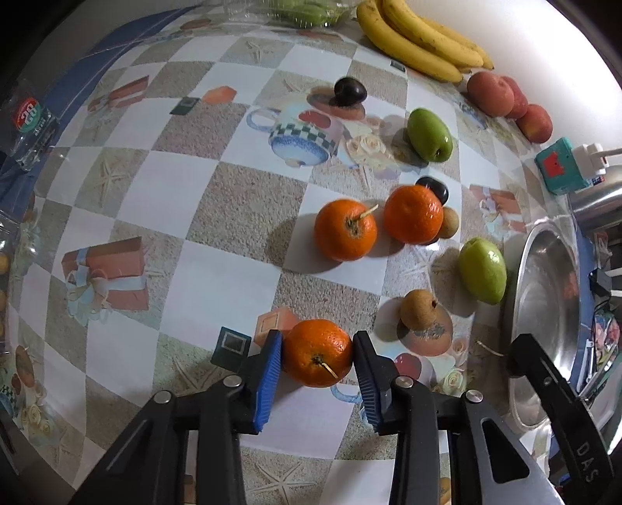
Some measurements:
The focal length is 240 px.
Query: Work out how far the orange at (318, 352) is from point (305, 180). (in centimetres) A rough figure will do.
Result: Around 11 cm.
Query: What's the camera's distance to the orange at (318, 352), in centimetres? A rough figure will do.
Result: Around 11 cm.
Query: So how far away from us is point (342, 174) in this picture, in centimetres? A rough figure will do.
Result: Around 16 cm.
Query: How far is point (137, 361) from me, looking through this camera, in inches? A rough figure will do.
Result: Around 5 in.
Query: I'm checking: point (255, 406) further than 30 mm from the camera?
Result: Yep.
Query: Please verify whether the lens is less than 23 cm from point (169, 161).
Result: Yep.
